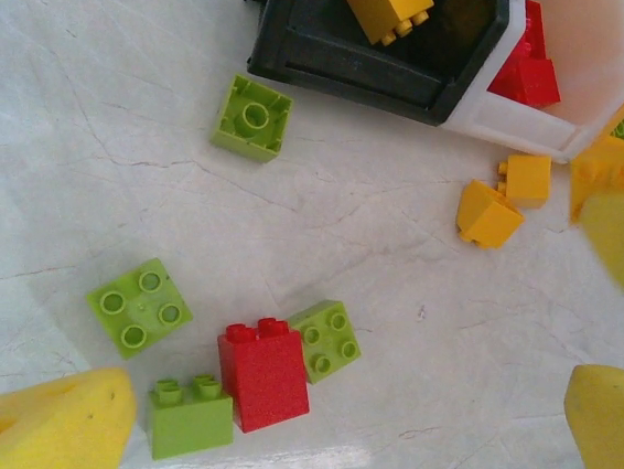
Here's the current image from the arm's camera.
With x growing to the right, is centre_x minus the green brick at (139, 307)'s x less than zero?
no
Suppose the green lego at (331, 345) got nudged directly away from the green brick at (139, 307). Would it move to the right or left in the image?
right
